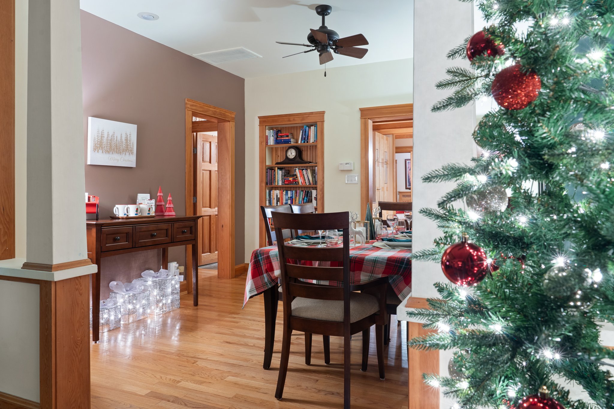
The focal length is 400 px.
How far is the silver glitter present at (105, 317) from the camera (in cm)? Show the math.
Endpoints: (89, 319), (120, 319)
Physical size ≈ 26.8 cm
Size in pixels = 120 − 89 = 31 px
Distance = focal length × physical size ÷ size in pixels = 400 × 26.8 ÷ 31 = 345.8 cm
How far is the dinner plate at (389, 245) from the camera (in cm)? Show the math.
Endpoints: (372, 244), (411, 244)
Physical size ≈ 25.0 cm
Size in pixels = 411 − 372 = 39 px
Distance = focal length × physical size ÷ size in pixels = 400 × 25.0 ÷ 39 = 256.4 cm
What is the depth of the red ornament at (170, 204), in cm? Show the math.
Endpoints: (169, 193), (164, 215)
Physical size ≈ 23.5 cm
Size in pixels = √((169 − 164)² + (215 − 193)²) = 23 px
Distance = focal length × physical size ÷ size in pixels = 400 × 23.5 ÷ 23 = 408.7 cm
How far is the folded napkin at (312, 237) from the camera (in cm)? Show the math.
Endpoints: (295, 237), (325, 237)
Physical size ≈ 21.8 cm
Size in pixels = 325 − 295 = 30 px
Distance = focal length × physical size ÷ size in pixels = 400 × 21.8 ÷ 30 = 290.7 cm
